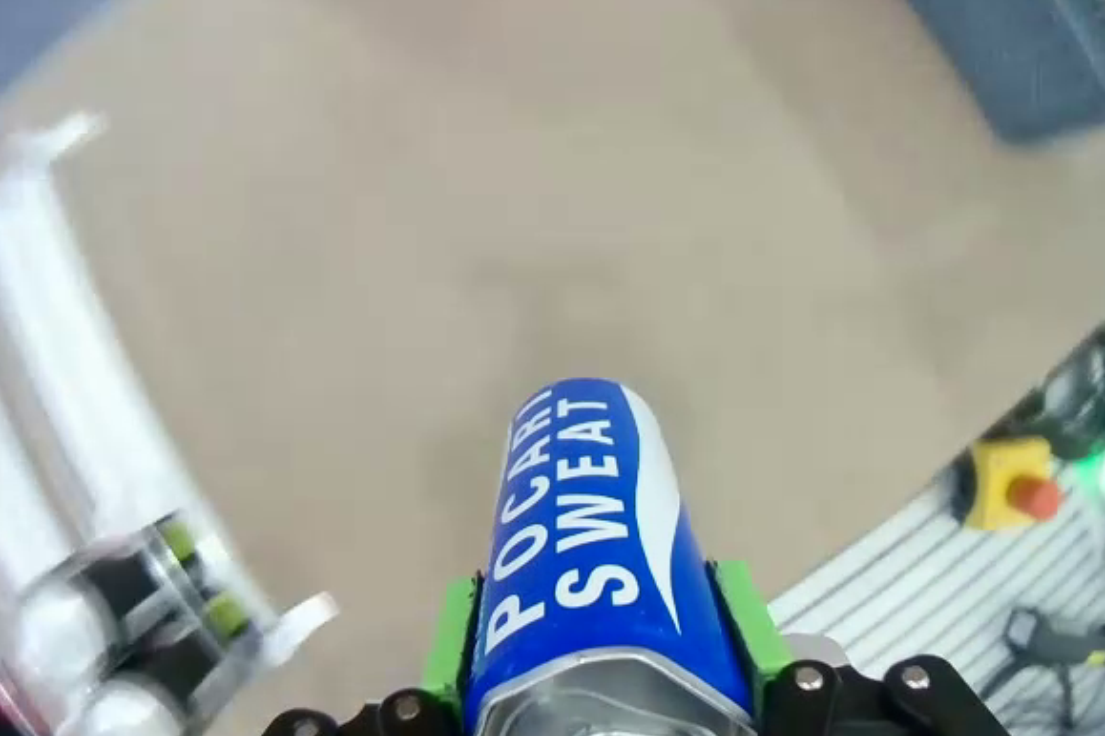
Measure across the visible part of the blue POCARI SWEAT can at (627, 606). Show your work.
Real size ≈ 4.4 cm
Endpoints: (481, 606), (716, 606)
Apparent size = 716 − 481 = 235 px
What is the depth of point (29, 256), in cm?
35.2
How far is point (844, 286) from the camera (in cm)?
40.5
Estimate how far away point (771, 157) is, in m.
0.396
